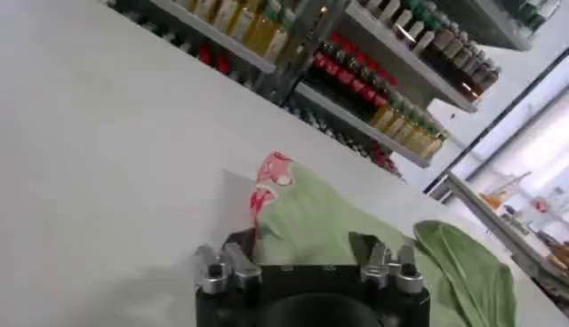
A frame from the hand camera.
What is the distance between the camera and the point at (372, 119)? 1.43m.
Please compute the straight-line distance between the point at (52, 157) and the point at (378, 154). 1.59m.
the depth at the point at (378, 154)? 1.62m.
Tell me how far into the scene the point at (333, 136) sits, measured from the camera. 1.43m.
